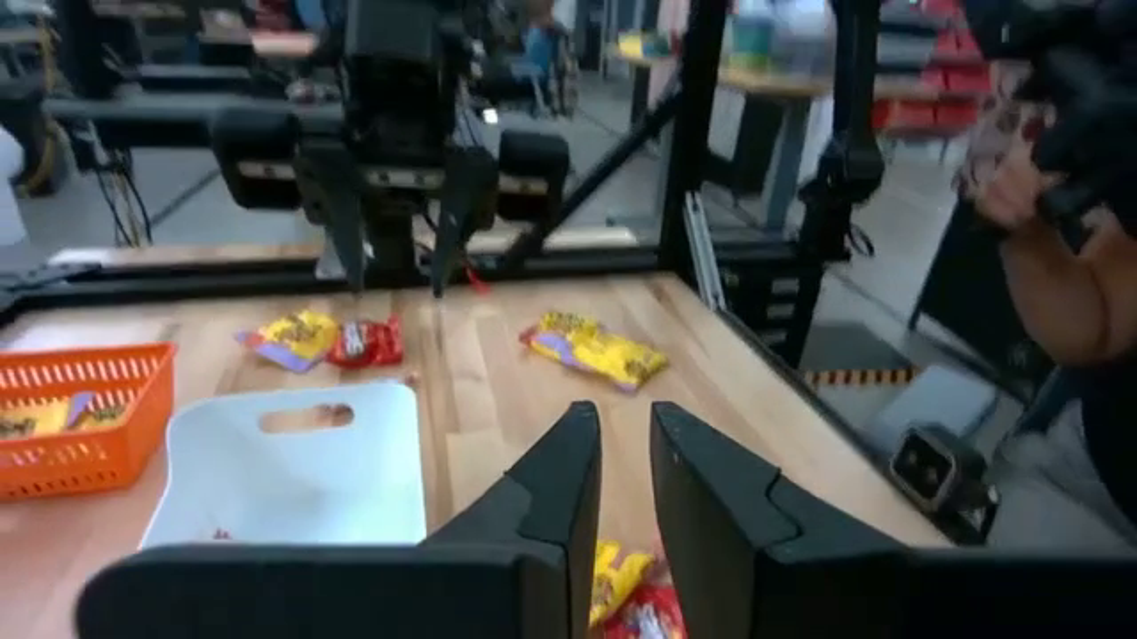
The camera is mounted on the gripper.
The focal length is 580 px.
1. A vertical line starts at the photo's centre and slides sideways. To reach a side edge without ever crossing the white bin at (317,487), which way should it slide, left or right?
right
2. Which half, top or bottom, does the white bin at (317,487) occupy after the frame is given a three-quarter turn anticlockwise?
top
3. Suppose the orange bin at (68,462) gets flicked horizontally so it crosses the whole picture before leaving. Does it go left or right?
right
